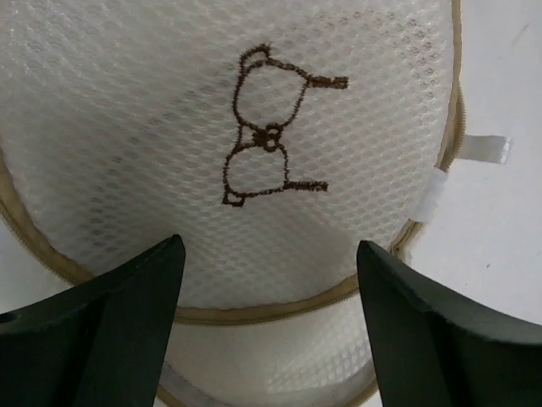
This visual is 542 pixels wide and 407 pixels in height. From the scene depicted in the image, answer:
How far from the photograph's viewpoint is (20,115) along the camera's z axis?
115 millimetres

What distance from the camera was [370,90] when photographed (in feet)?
0.43

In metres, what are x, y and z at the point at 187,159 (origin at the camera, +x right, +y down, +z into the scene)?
(-0.027, -0.014, 0.129)

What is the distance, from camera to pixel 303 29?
0.392 feet

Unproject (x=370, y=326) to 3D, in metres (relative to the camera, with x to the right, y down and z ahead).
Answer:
(0.033, 0.040, 0.127)

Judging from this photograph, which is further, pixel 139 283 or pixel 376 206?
pixel 376 206

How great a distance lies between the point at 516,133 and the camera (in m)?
0.24

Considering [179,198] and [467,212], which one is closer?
[179,198]

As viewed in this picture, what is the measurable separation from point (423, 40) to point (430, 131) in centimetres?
3.3

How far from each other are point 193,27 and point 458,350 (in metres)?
0.10

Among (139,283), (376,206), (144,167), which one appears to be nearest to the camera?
(139,283)

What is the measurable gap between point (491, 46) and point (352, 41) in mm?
128

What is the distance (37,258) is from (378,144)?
0.12m

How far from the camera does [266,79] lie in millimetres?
123

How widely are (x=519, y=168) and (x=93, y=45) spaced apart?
26.3cm

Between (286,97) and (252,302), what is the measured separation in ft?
0.26

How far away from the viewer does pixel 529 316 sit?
347mm

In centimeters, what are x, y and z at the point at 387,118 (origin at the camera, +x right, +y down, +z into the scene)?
(4.1, -3.0, 13.8)

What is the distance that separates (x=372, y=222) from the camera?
0.503 ft

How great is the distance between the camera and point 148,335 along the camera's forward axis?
0.375 feet

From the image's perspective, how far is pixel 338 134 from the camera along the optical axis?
0.14 metres

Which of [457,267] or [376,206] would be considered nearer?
[376,206]

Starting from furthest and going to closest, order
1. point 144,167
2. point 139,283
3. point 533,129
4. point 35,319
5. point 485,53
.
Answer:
1. point 533,129
2. point 485,53
3. point 144,167
4. point 139,283
5. point 35,319
